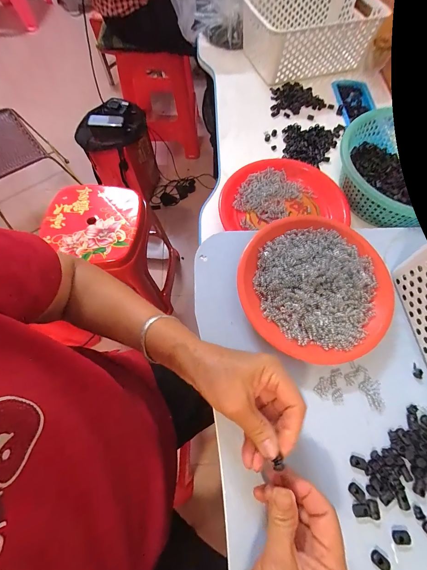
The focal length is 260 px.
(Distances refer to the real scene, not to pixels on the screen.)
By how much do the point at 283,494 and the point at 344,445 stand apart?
0.365 ft

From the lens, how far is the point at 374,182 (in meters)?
0.444

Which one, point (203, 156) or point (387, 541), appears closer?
point (387, 541)

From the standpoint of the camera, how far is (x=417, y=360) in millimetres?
312

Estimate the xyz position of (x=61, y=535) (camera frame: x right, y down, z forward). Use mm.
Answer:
(-127, 209, 226)

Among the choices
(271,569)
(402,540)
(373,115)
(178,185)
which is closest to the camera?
(271,569)

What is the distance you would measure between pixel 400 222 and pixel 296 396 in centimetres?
35.2

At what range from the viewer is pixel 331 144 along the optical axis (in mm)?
526

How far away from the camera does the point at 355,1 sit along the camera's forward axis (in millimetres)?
588

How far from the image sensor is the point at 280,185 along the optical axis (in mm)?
483

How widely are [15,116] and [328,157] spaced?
3.734ft

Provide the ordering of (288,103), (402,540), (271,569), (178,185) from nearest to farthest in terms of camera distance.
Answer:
(271,569) < (402,540) < (288,103) < (178,185)

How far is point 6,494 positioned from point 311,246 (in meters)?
0.368

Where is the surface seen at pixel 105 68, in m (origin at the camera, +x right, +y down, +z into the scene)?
(-0.600, -1.215, 1.437)

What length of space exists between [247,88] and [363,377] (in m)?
0.652

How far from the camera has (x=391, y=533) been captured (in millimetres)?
256

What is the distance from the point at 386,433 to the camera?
11.28 inches

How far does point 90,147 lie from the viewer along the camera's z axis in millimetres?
1006

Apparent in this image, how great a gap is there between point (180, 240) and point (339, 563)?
1.104 metres

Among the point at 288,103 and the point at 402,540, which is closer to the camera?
the point at 402,540

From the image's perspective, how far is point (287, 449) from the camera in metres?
0.221

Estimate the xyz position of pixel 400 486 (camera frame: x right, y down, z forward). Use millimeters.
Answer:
(197, 212, 267)

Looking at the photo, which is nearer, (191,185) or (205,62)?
(205,62)
